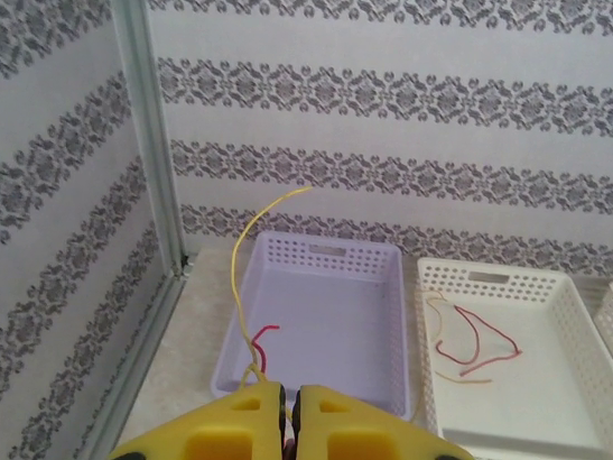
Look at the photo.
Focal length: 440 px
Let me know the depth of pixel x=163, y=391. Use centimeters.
It's 63.3 cm away.
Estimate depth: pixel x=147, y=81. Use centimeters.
65.7 cm from the camera.
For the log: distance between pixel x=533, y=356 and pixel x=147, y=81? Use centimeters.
roughly 74.0 cm
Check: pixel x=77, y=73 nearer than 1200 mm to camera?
Yes.
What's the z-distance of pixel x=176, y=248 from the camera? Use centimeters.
85.6 cm.
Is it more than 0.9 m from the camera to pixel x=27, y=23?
No.
